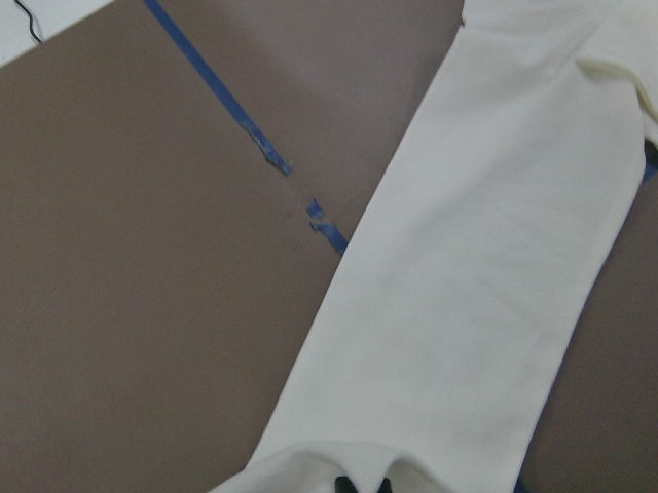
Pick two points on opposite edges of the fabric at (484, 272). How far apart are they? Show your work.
Physical size ≈ 13.9 cm
Edge pixels: (366, 212), (576, 320)
Size in the image = √((576 - 366)² + (320 - 212)²) = 236 px
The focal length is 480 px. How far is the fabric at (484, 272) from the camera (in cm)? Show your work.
Depth = focal length · physical size / size in the image = 480 · 13.9 / 236 = 28.3 cm
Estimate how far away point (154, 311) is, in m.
0.31
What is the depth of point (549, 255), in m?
0.29
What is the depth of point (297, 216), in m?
0.32
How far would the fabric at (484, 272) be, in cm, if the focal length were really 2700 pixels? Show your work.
Depth = focal length · physical size / size in the image = 2700 · 13.9 / 236 = 159.0 cm
